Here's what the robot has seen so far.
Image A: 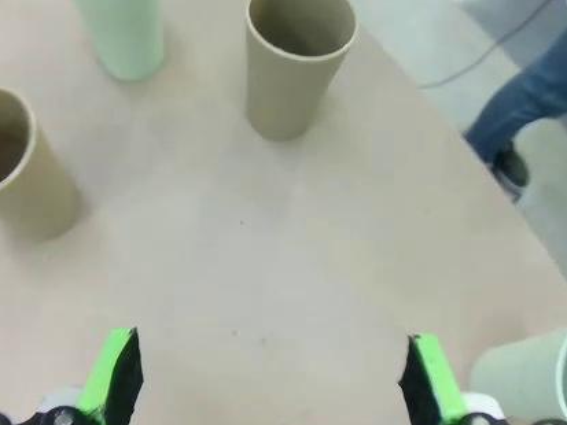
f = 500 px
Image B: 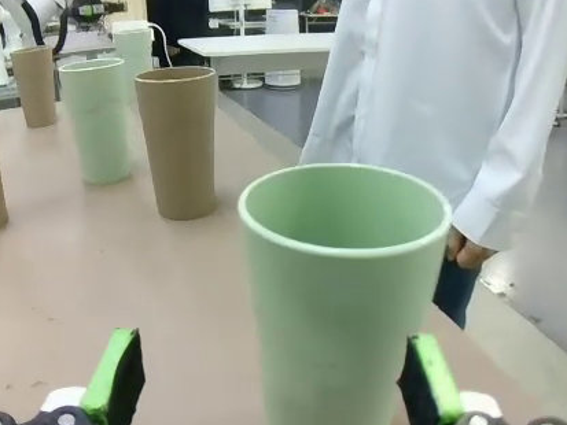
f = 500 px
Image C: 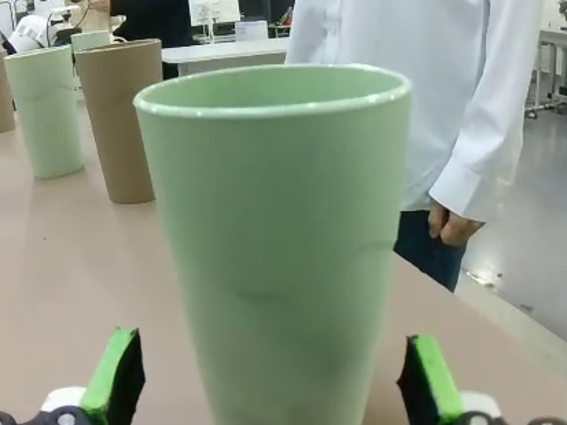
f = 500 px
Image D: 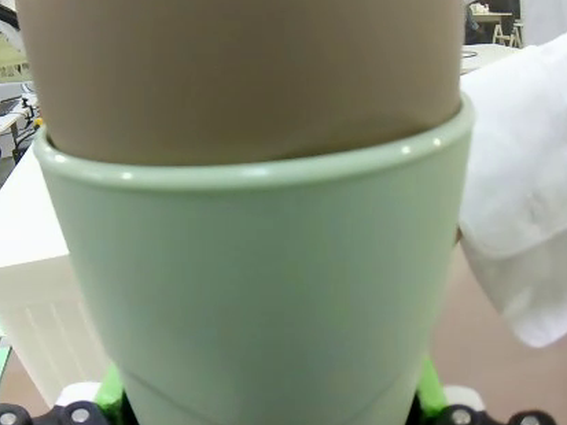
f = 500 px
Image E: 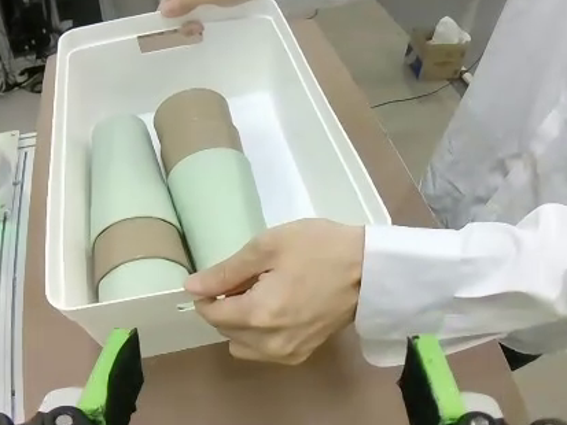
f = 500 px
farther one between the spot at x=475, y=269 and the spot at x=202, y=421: The spot at x=202, y=421
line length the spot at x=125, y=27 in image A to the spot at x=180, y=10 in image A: 14.8 centimeters
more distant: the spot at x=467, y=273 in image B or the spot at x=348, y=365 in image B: The spot at x=467, y=273 in image B
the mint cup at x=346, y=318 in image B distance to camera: 18.2 centimeters
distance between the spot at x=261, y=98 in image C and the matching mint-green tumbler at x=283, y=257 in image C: 8.2 centimeters
